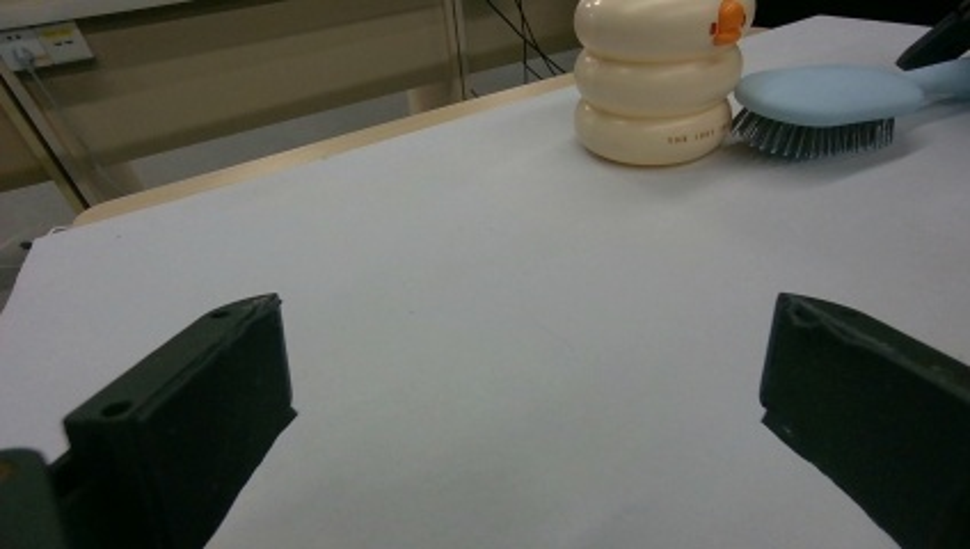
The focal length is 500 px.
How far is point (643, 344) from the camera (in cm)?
20.7
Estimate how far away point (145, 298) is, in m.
0.267
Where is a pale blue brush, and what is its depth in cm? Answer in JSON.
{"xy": [822, 108], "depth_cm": 28.7}
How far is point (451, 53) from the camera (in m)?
1.673
